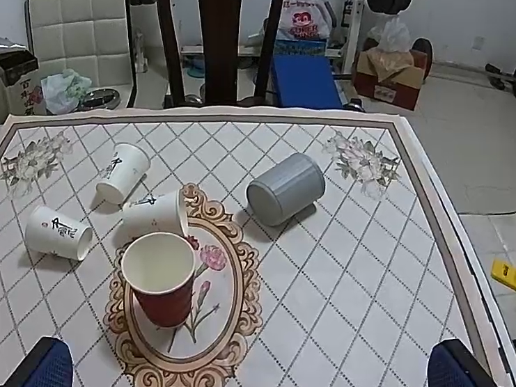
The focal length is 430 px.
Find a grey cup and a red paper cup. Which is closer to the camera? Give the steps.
Grey cup: pixel (292, 184), depth ≈ 63.9 cm
Red paper cup: pixel (157, 266), depth ≈ 48.8 cm
Compare the depths: 48.8 < 63.9
Closer to the camera: red paper cup
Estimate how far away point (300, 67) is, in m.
2.002
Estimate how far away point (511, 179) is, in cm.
194.6
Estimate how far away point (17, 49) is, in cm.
116.8
